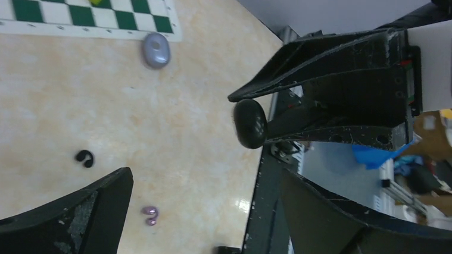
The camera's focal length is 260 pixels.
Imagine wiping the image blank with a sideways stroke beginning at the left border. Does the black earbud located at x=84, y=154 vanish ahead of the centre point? yes
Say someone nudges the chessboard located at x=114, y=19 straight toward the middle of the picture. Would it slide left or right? right
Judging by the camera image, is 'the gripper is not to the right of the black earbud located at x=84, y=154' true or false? false
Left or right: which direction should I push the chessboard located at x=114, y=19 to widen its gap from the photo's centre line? left
